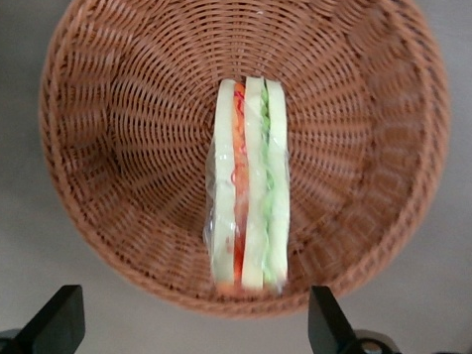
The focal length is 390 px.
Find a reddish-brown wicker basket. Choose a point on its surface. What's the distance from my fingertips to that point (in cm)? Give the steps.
Where the fingertips would meet: pixel (199, 292), depth ≈ 16.3 cm
Reddish-brown wicker basket: pixel (137, 114), depth ≈ 32.1 cm
Forward = object depth − fingertip depth = 32.1 − 16.3 = 15.8 cm
Right of the fingertips ≈ -6.3 cm
Down from the fingertips ≈ -9.8 cm
Total distance = √(forward² + right² + down²) = √(15.8² + (-6.3)² + (-9.8)²) = 19.6 cm
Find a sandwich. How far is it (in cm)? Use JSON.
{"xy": [249, 186], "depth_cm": 24.5}
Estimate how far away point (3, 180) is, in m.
0.37
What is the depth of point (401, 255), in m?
0.34
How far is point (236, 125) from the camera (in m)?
0.26
